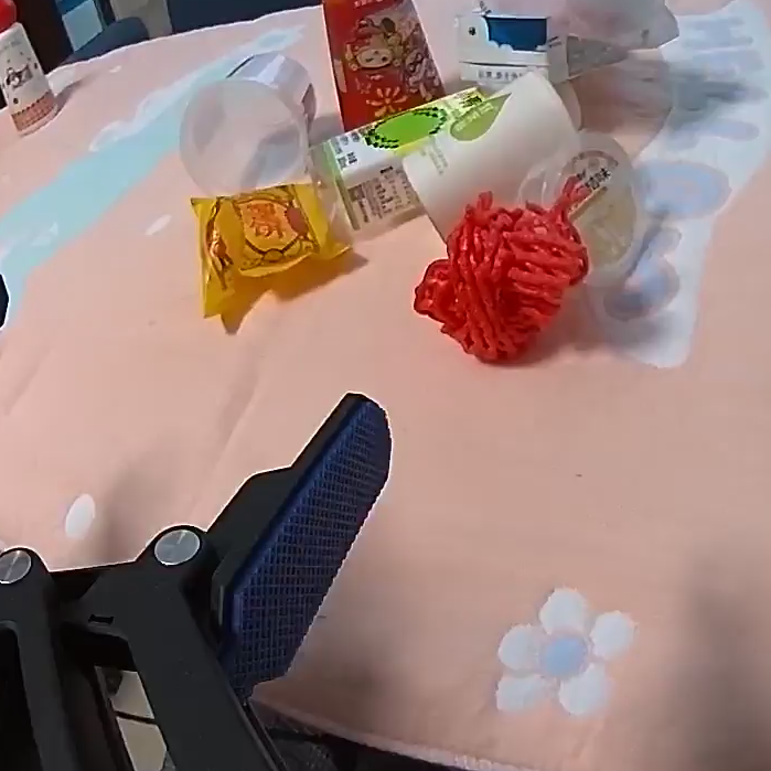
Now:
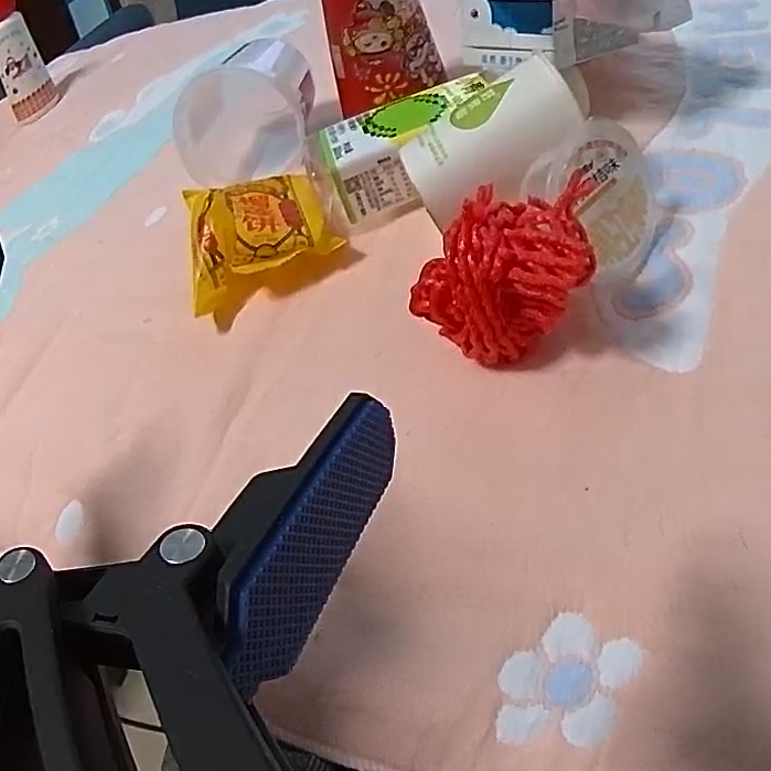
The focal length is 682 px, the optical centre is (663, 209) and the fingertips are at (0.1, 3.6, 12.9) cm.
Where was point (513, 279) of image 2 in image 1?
[512, 279]
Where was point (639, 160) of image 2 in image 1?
[628, 170]
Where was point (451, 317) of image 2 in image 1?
[453, 314]
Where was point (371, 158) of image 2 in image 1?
[374, 167]
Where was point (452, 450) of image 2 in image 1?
[451, 442]
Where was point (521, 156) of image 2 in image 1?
[517, 165]
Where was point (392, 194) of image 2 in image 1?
[393, 202]
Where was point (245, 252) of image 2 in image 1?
[253, 255]
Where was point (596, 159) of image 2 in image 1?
[588, 168]
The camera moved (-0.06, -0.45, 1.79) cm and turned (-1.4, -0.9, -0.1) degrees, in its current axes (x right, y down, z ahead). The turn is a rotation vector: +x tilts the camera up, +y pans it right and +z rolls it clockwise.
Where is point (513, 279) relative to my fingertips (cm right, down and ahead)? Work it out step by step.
Match in image 1: (512, 279)
Lens distortion: small
Corrected for the turn = (512, 279) rotated by (1.4, 0.9, 0.1) degrees = (523, 262)
Parallax in y = 262 - 279 = -17 px
Pixels from centre = 262 - 209 = 53 px
Depth = (focal length × move down - pixels from centre × move ahead) / parallax = (682 × (-0.45) - 53 × 1.79) / (-17) = (-306.9 - 94.87) / (-17) = -401.77 / (-17) = 23.6 cm
Right of the camera = (x - centre x) × depth / focal length = (513 - 663) × 23.6 / 682 = -5.2 cm
Down from the camera = (y - centre y) × depth / focal length = (279 - 209) × 23.6 / 682 = 2.4 cm
From the fingertips = (right, down, depth) - fingertips = (-5.2, 2.4, 23.6) - (0.1, 3.6, 12.9) = (-5.3, -1.2, 10.7) cm
Between the fingers? no
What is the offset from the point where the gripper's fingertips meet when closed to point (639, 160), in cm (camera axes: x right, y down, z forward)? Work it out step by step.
Match in image 1: (628, 170)
Lens distortion: small
Corrected for the turn = (628, 170) rotated by (1.4, 0.9, 0.1) degrees = (639, 153)
Parallax in y = 153 - 160 = -7 px, too small to triangulate
Depth by eye ≈ 30.5 cm
Right of the camera = (x - centre x) × depth / focal length = (639 - 663) × 30.5 / 682 = -1.1 cm
Down from the camera = (y - centre y) × depth / focal length = (160 - 209) × 30.5 / 682 = -2.2 cm
From the fingertips = (right, down, depth) - fingertips = (-1.1, -2.2, 30.5) - (0.1, 3.6, 12.9) = (-1.2, -5.8, 17.6) cm
Between the fingers? no
